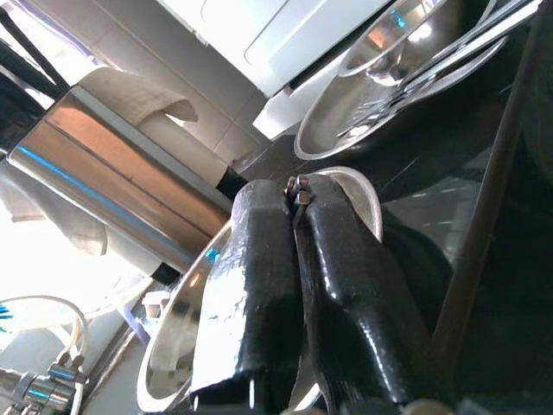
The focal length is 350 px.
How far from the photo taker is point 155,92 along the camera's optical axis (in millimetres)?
504

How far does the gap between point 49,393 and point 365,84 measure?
43.9 cm

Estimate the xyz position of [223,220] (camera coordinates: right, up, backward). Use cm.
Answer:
(-5.8, -1.8, -41.2)

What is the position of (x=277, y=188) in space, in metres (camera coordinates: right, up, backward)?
(0.001, 0.004, -0.091)

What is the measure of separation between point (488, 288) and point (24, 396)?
42.1 cm

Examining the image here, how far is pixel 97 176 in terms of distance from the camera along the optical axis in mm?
368

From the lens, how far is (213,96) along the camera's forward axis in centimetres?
68.6

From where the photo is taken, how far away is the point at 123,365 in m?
0.516

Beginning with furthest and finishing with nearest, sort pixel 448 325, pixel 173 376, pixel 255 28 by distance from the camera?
pixel 255 28
pixel 173 376
pixel 448 325

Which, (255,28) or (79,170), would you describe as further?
(255,28)

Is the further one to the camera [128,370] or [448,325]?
[128,370]

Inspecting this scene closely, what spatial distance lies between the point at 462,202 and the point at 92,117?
1.174ft

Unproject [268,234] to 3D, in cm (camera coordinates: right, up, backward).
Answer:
(-0.1, -0.6, -6.7)

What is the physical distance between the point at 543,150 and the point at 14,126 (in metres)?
0.472

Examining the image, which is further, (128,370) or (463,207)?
(128,370)

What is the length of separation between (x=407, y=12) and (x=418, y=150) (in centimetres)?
15.7

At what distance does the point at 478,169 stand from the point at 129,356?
52.6cm

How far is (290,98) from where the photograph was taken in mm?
529

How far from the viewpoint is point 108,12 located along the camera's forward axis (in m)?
0.616

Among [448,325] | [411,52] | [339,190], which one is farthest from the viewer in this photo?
[411,52]

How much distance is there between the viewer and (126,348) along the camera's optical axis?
52.1 centimetres

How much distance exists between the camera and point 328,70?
45.0cm

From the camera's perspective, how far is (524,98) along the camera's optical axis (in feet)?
0.605
